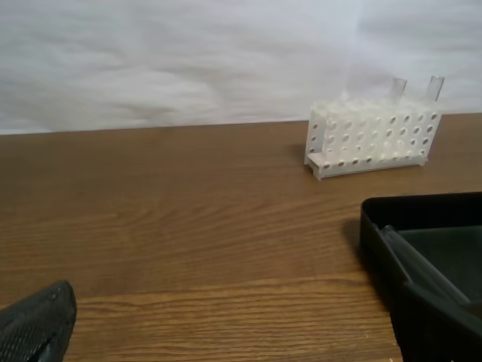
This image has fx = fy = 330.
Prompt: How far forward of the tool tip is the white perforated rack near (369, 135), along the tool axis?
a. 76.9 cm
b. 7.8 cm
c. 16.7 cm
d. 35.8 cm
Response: d. 35.8 cm

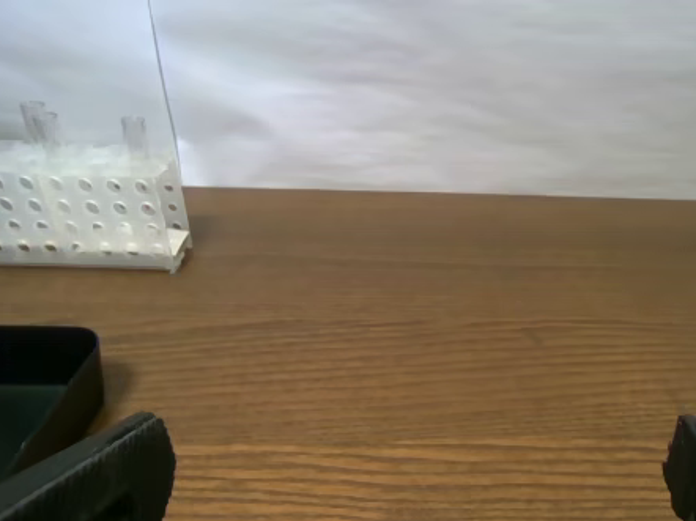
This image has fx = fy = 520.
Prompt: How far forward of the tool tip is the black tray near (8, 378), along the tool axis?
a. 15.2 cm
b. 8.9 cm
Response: a. 15.2 cm

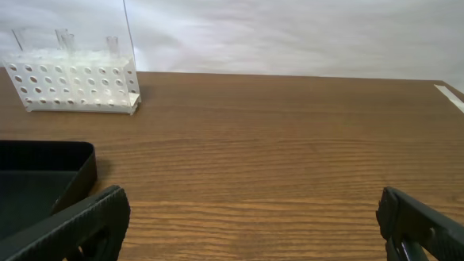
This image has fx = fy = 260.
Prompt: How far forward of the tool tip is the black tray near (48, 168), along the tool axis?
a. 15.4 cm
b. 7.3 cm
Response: a. 15.4 cm

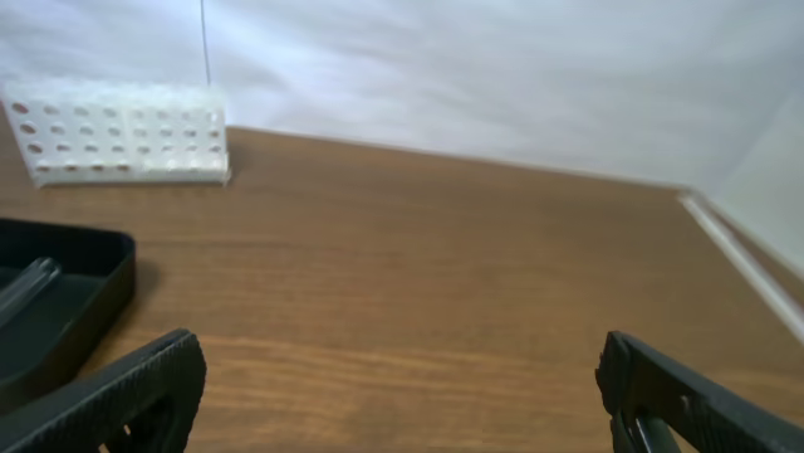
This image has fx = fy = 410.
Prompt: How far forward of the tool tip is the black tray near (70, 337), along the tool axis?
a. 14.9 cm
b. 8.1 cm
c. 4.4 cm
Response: b. 8.1 cm

